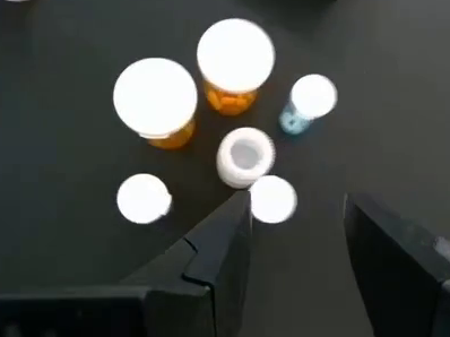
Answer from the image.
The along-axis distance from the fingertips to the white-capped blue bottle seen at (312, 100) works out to 13 cm.
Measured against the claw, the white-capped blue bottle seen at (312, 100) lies right.
